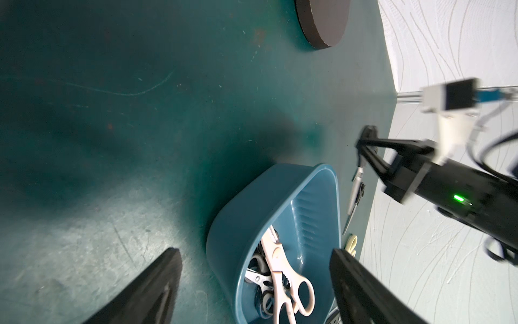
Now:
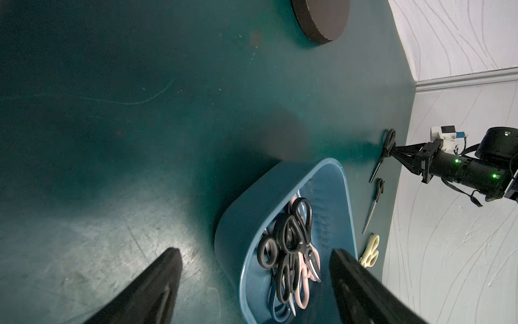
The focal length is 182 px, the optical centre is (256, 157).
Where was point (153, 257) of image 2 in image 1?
[142, 260]
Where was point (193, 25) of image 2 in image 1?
[197, 15]
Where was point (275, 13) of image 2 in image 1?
[279, 12]
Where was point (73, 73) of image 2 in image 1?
[59, 54]
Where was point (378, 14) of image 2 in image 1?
[371, 25]
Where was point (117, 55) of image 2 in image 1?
[112, 39]
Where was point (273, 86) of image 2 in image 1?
[273, 87]
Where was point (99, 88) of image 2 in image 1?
[90, 75]
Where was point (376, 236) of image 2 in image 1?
[355, 237]
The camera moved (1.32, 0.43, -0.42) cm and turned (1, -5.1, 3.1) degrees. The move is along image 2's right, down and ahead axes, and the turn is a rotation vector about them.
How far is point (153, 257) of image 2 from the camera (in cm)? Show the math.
Same point in image 1: (142, 260)
Lens distortion: small, but non-square pixels can throw off triangulation
Depth: about 14.6 cm
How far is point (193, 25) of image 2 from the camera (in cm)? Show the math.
Same point in image 1: (197, 15)
Lens distortion: small, but non-square pixels can throw off triangulation
Depth: about 14.7 cm
